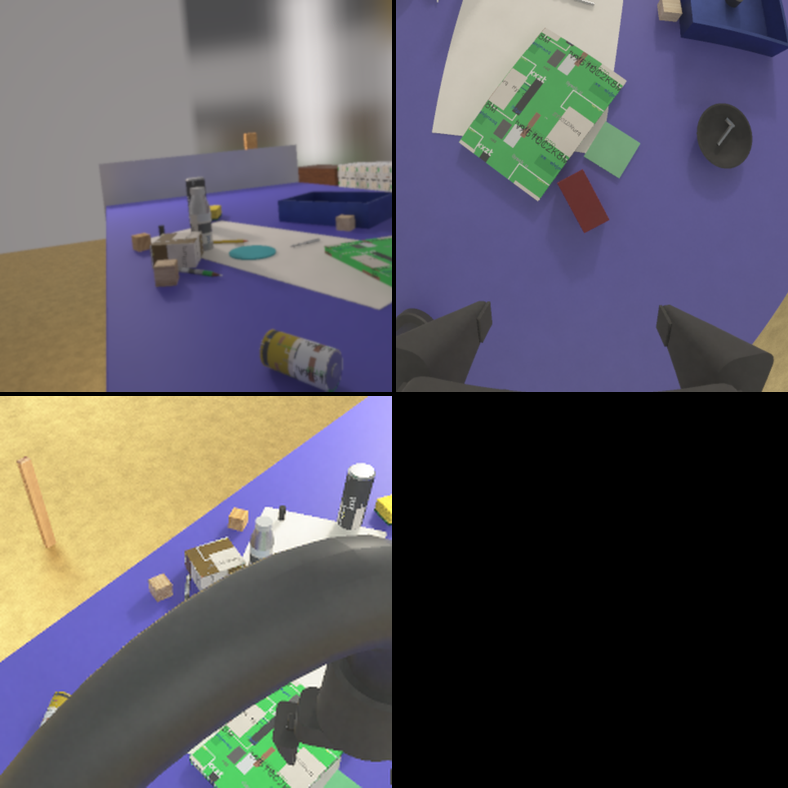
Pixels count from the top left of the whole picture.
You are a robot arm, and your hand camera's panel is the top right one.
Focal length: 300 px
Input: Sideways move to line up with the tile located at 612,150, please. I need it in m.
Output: Right: 0.050 metres.
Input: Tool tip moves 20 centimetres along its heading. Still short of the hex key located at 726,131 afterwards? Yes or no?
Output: Yes.
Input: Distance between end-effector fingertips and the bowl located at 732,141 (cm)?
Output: About 40.2 centimetres.
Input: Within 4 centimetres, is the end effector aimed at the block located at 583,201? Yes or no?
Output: Yes.
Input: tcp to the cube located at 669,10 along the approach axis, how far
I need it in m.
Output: About 0.282 metres.
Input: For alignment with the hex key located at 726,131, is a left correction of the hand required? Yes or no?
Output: No.
